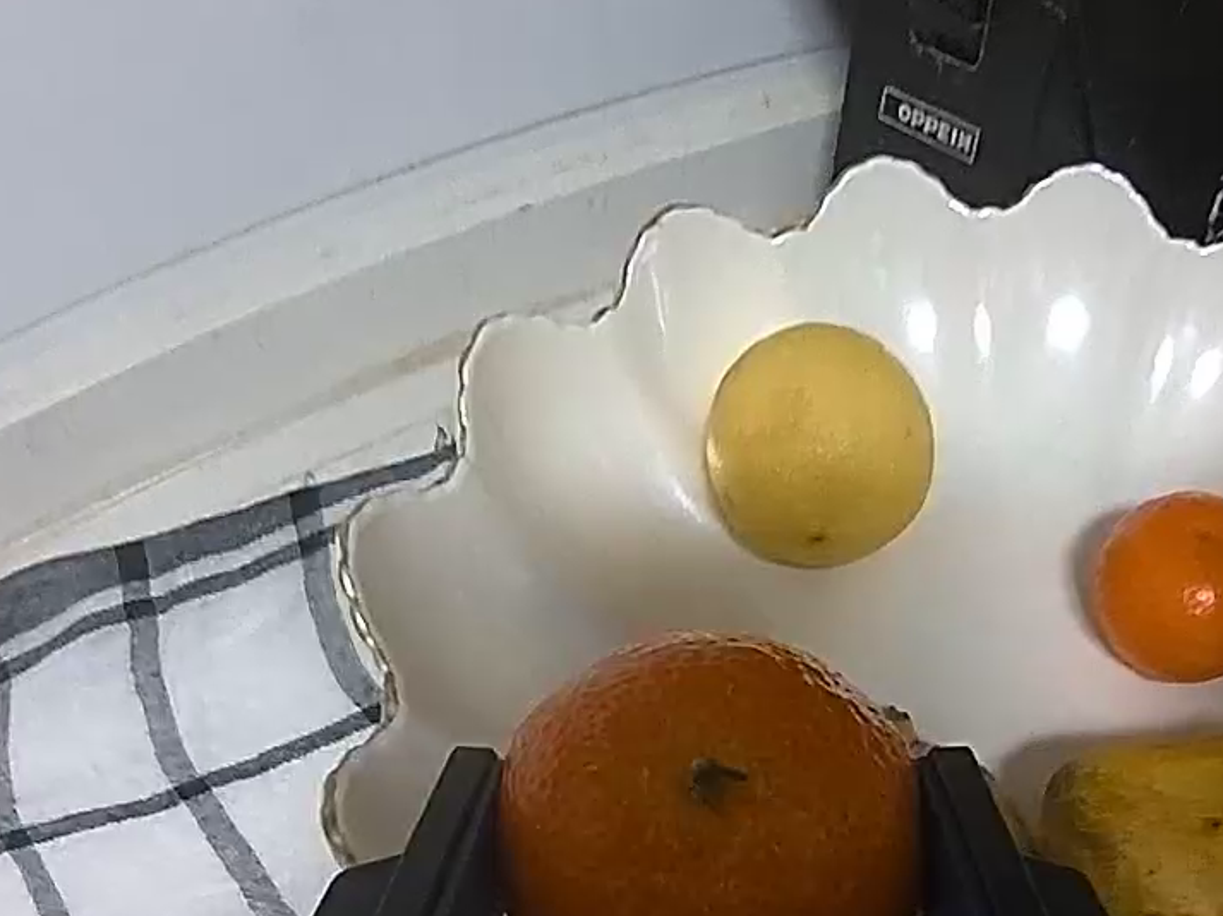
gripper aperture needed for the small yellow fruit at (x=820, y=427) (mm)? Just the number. 53
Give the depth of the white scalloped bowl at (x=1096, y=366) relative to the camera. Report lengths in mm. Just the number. 283
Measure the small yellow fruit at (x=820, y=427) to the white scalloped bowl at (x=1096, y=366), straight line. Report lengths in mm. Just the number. 99
